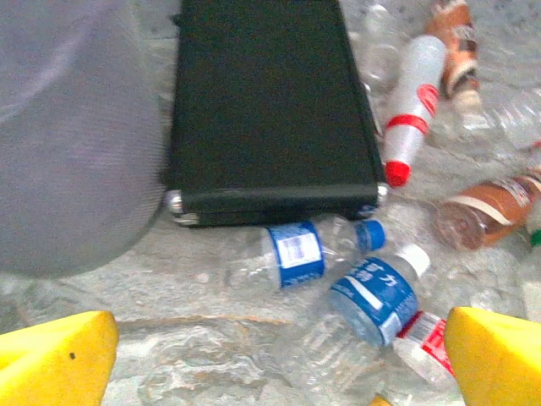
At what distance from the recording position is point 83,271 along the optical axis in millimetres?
308

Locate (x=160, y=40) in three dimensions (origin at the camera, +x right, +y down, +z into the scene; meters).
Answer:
(-0.160, -0.228, 0.459)

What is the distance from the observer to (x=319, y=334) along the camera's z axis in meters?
0.301

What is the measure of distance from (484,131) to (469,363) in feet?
1.437

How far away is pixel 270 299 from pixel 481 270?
0.224m

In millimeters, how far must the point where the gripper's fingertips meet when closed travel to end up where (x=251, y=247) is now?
188

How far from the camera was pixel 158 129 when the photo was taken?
0.977ft

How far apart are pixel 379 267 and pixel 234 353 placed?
0.485 ft

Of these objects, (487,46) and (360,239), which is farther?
(487,46)

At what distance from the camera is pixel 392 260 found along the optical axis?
0.294 meters

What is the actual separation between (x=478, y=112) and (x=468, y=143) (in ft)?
0.156

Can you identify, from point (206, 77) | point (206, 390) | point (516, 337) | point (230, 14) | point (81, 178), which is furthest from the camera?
point (230, 14)

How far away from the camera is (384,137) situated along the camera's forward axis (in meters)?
0.392

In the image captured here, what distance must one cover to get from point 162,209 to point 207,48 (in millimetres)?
184

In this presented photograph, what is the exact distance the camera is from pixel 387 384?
0.290 meters

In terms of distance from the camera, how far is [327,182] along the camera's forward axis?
0.995ft

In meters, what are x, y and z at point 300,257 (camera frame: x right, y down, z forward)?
(0.022, 0.045, 0.280)

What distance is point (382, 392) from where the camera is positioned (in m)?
0.287

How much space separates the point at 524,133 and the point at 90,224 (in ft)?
1.692

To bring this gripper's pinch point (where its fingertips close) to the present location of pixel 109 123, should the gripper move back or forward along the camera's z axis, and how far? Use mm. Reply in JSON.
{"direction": "forward", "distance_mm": 112}

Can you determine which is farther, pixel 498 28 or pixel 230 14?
pixel 498 28

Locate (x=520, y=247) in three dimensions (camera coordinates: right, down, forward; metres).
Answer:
(0.270, 0.048, 0.361)

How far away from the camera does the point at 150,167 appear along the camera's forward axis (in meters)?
0.287

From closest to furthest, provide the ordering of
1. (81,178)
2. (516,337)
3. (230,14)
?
(516,337)
(81,178)
(230,14)

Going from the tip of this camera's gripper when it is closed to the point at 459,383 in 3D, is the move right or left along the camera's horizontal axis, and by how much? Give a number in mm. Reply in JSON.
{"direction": "right", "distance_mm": 47}

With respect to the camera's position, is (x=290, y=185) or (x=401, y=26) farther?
(x=401, y=26)

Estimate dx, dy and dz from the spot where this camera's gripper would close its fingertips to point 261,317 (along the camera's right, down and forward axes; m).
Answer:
(-0.013, 0.071, 0.215)
